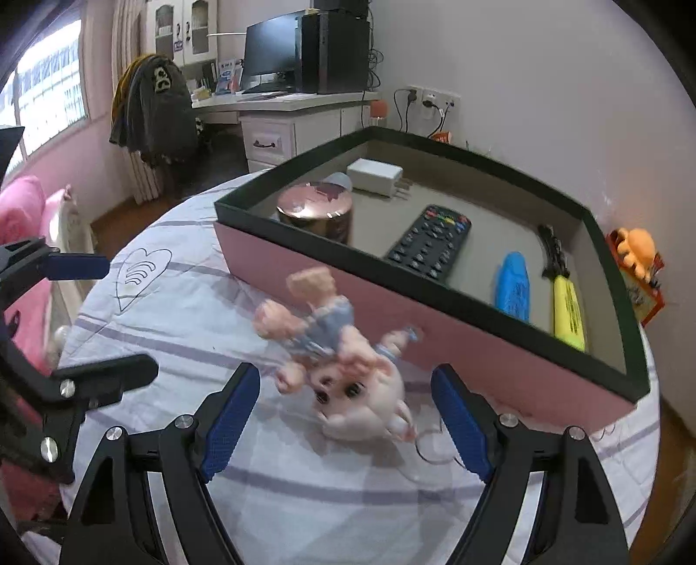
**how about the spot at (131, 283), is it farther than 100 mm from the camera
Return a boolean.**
true

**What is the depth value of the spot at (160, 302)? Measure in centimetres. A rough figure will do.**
~16 cm

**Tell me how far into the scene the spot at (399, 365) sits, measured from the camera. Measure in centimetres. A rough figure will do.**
~14 cm

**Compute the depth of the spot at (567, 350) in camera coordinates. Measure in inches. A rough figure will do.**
~3 in

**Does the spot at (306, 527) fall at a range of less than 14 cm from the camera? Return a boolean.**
true

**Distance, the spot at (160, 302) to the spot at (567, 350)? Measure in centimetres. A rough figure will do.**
~24 cm

